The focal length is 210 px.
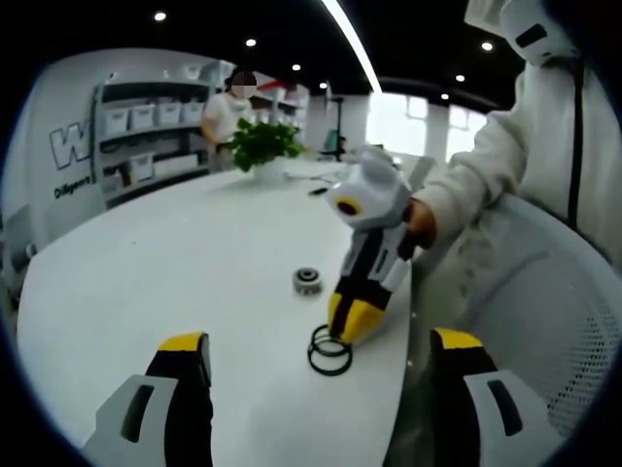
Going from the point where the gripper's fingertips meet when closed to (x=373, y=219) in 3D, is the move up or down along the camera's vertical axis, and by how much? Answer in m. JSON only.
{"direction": "up", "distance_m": 0.079}

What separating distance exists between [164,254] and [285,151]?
0.657m

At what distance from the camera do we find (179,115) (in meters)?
1.603

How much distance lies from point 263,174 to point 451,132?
211.44 inches

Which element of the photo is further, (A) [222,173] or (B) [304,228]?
(A) [222,173]

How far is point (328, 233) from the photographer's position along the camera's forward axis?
1.492 feet

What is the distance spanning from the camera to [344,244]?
1.359 feet

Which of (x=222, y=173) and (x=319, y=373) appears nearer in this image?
(x=319, y=373)

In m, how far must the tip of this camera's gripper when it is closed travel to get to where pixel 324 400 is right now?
0.091

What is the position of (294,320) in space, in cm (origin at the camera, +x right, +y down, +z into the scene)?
(-2.6, 9.8, 23.4)

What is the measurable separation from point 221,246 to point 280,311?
0.212 m

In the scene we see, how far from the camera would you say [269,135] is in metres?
0.766

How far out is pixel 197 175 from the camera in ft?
8.413

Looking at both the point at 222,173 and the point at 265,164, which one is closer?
the point at 265,164

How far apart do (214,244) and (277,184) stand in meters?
0.589

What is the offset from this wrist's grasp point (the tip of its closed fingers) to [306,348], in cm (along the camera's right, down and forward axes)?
(-1.4, 5.8, 8.3)

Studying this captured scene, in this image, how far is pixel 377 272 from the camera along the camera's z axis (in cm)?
19.7

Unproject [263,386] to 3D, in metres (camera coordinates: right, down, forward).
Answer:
(-0.049, 0.138, 0.152)

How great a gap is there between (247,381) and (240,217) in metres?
0.438

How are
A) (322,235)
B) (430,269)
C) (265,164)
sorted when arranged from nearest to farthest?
(430,269)
(322,235)
(265,164)

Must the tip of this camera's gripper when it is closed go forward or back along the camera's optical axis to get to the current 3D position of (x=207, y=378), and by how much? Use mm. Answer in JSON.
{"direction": "back", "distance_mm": 44}

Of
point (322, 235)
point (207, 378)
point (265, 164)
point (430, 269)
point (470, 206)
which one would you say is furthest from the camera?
point (265, 164)

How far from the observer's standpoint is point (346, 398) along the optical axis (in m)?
0.146

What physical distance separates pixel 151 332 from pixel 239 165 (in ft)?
2.582

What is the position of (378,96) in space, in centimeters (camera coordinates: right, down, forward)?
(162.2, -373.5, 432.9)

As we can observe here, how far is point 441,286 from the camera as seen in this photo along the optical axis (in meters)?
0.273

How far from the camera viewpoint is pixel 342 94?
4.673m
